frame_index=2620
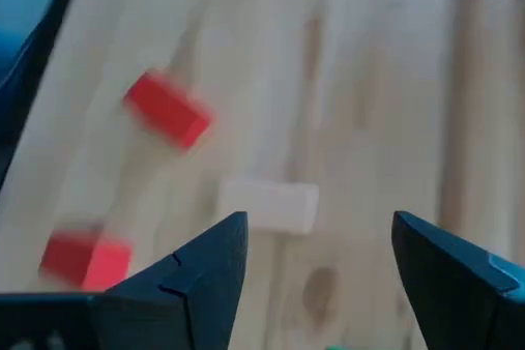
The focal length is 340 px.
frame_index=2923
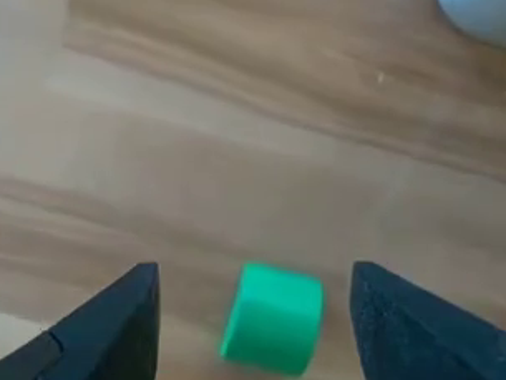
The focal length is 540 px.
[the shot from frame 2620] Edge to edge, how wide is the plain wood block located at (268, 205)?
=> about 0.032 meters
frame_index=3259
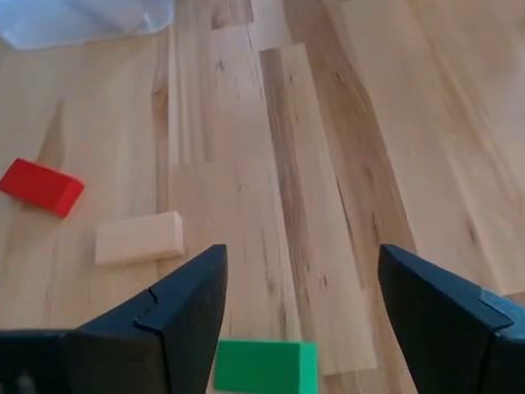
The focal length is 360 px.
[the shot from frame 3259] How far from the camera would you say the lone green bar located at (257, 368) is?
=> about 0.213 meters
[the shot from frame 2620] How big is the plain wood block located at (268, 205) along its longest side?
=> about 0.062 meters
